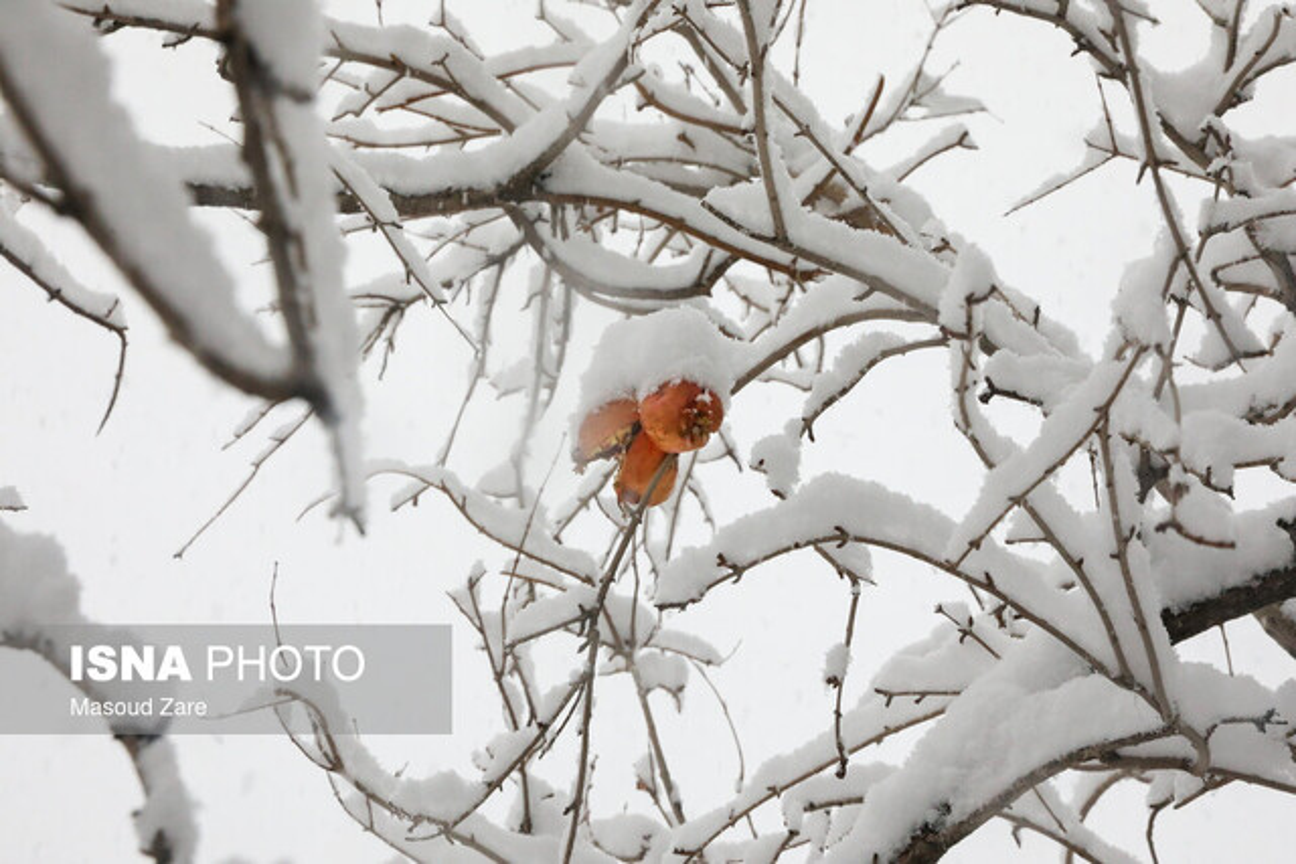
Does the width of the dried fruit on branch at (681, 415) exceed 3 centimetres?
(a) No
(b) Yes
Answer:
b
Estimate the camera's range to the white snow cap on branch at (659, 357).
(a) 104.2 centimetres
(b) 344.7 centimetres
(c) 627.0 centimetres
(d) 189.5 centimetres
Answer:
a
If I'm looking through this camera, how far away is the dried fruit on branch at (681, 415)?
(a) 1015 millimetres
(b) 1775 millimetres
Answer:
a
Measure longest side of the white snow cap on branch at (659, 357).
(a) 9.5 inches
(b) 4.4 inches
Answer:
b
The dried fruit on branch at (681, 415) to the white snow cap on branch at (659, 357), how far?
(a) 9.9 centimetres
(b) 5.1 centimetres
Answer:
b
